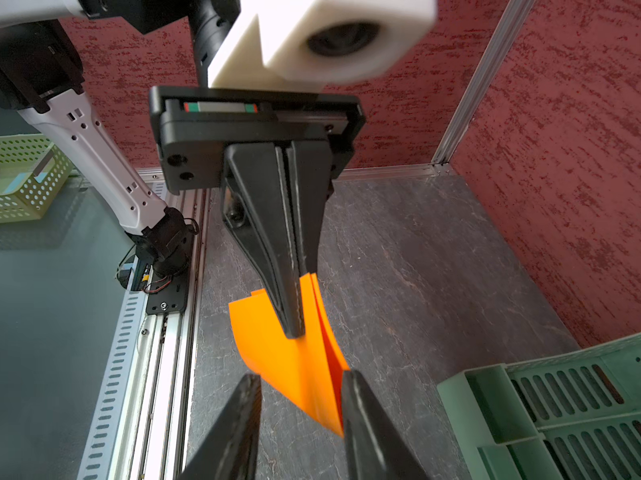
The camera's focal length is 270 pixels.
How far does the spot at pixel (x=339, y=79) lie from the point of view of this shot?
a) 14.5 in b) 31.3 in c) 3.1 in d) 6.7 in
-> c)
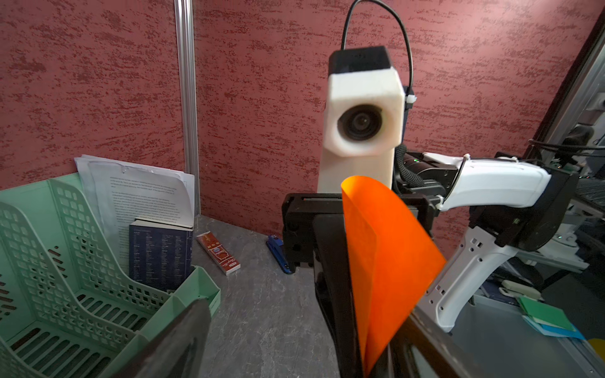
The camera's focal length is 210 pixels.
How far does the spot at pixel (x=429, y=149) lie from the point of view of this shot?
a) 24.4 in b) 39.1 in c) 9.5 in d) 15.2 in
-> a)
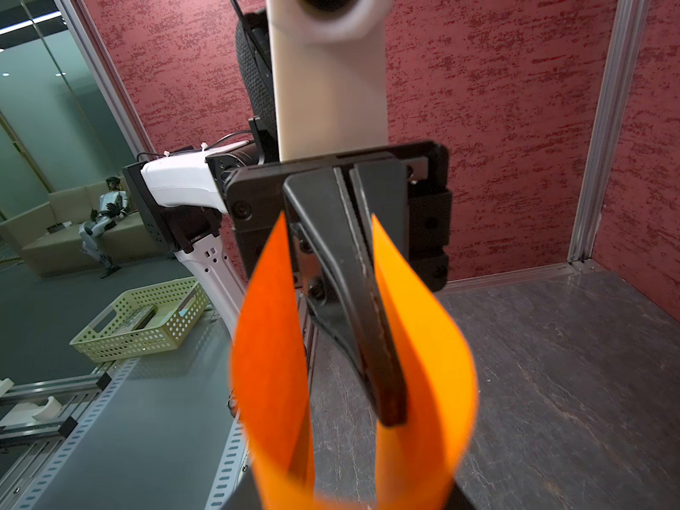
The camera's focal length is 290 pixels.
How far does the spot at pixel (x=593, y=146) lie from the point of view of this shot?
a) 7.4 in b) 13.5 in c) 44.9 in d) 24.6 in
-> d)
